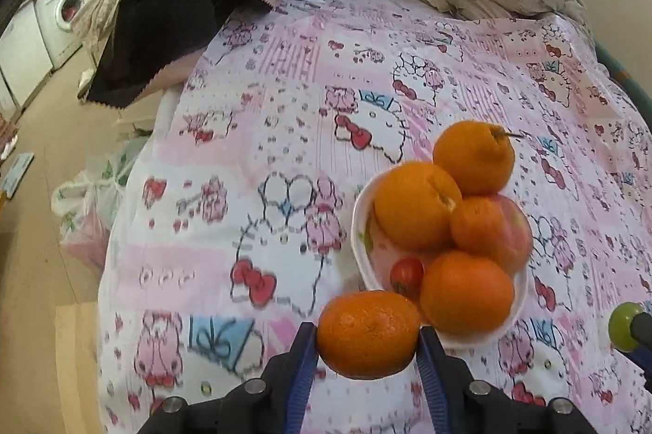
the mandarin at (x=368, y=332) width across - 41mm
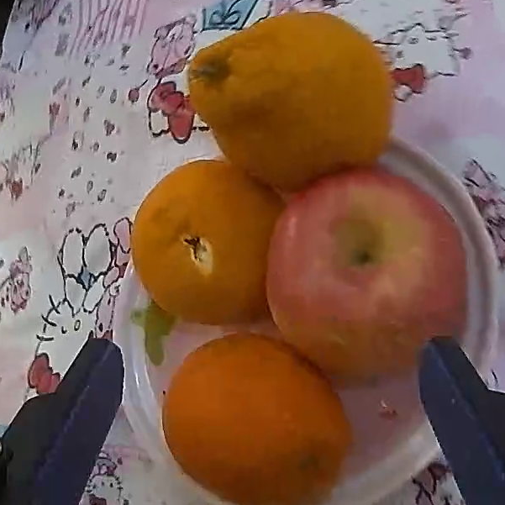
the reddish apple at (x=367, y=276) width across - 77mm
